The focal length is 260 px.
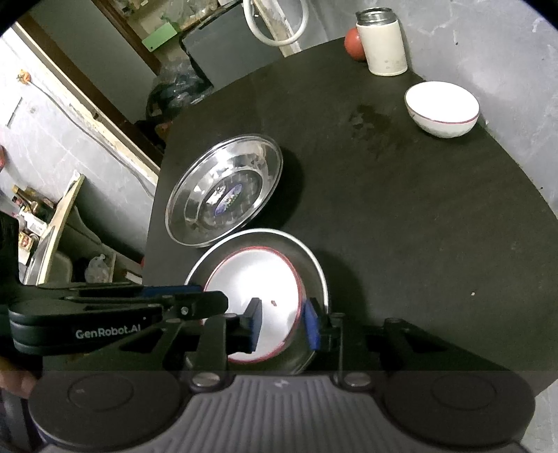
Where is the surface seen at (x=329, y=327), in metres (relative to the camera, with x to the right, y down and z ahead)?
(0.019, 0.034, 0.101)

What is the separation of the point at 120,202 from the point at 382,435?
4.169 feet

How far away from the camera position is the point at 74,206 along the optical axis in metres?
0.821

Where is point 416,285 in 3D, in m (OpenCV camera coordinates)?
(0.104, 0.034, 0.182)

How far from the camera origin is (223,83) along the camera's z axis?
103.6 cm

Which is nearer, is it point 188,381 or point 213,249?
point 188,381

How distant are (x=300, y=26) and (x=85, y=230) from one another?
1176 millimetres

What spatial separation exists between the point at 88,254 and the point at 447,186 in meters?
1.416

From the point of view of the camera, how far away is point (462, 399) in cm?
4.0

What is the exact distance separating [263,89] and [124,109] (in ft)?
6.078

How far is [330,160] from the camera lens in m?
0.279

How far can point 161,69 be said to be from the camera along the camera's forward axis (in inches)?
56.76

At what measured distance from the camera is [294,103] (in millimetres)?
368

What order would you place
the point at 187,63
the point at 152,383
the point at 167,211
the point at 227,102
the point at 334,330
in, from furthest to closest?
1. the point at 187,63
2. the point at 227,102
3. the point at 167,211
4. the point at 334,330
5. the point at 152,383

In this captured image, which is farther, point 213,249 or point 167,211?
point 167,211

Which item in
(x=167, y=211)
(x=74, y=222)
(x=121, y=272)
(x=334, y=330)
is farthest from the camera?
(x=121, y=272)

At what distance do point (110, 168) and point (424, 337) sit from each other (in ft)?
3.758

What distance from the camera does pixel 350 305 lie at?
198 mm

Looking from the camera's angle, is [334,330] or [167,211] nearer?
[334,330]

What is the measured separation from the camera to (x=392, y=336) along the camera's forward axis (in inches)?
2.99

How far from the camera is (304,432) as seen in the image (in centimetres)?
3.9

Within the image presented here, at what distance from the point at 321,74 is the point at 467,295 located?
0.415 metres

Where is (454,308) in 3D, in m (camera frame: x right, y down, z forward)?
(0.129, 0.049, 0.160)
